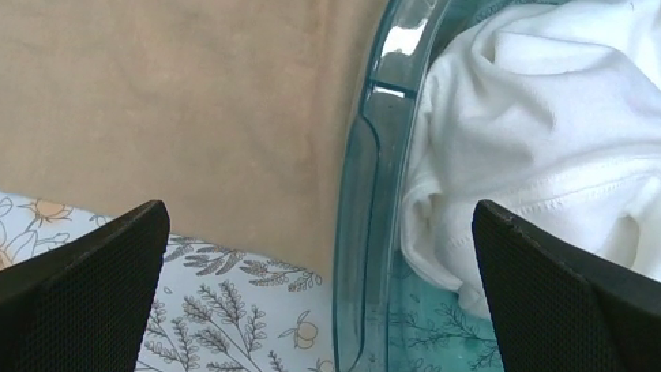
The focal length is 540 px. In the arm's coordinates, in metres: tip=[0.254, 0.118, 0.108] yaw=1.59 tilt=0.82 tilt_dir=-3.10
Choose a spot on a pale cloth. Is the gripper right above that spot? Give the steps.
Pale cloth: pixel (600, 115)
Where the gripper would land: (327, 175)
Error right in the image ≈ 0.086 m
Error up in the image ≈ 0.027 m
Image right, in the arm's axes = (cos(yaw), sin(yaw)) = (cos(1.59), sin(1.59)) = (-0.019, 1.000)
Image up, in the arm's axes = (-sin(yaw), cos(yaw)) = (-1.000, -0.019)
Move = error right * image right + error up * image up = 0.086 * (-0.019, 1.000) + 0.027 * (-1.000, -0.019) = (-0.029, 0.085) m
Target = tip + move = (0.254, 0.118) + (-0.029, 0.085) = (0.225, 0.203) m
Length of the move = sqrt((-0.029)^2 + 0.085^2) = 0.090 m
Lined up (within 0.02 m)? 0.090 >= 0.02, so no
